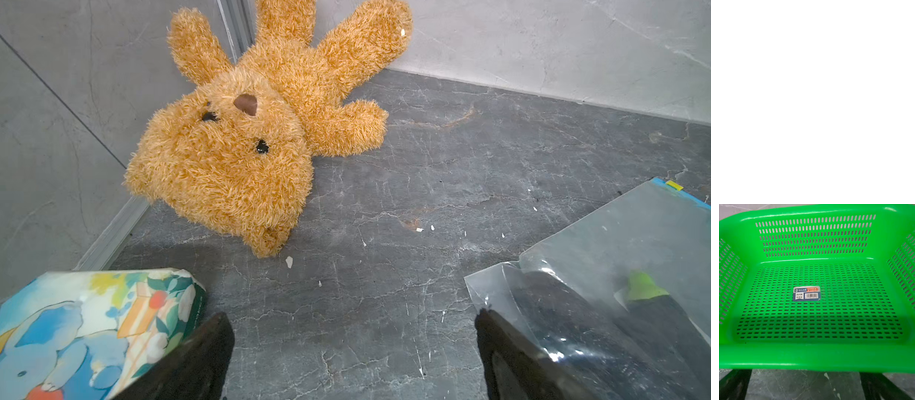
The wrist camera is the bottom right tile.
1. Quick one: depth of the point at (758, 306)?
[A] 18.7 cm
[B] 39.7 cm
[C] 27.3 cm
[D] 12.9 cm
[A] 18.7 cm
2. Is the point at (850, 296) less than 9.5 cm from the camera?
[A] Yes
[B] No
[B] No
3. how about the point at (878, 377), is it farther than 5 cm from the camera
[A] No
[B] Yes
[B] Yes
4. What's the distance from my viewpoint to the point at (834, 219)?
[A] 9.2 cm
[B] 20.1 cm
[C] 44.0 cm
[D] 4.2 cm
[B] 20.1 cm
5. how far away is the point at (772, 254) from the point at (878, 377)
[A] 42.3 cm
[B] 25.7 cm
[B] 25.7 cm
